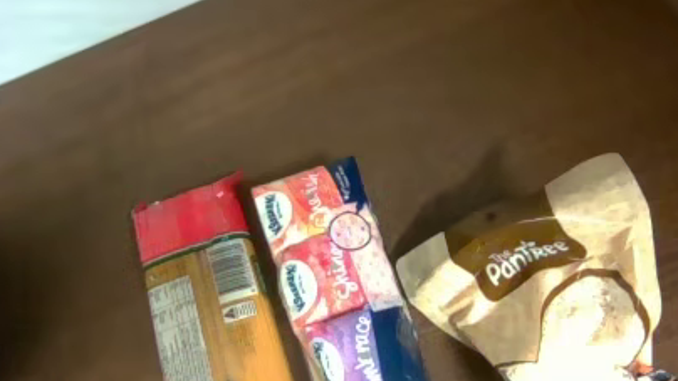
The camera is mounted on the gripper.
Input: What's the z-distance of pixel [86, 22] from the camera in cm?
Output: 51.9
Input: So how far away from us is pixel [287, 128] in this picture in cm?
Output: 45.9
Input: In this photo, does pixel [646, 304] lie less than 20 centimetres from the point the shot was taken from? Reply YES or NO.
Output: NO
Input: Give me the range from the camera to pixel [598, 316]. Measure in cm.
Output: 30.8
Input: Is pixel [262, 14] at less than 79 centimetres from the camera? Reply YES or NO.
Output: YES
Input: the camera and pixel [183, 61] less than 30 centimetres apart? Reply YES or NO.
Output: NO
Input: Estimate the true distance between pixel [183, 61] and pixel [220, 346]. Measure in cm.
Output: 28.2
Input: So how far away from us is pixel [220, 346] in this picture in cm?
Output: 35.1
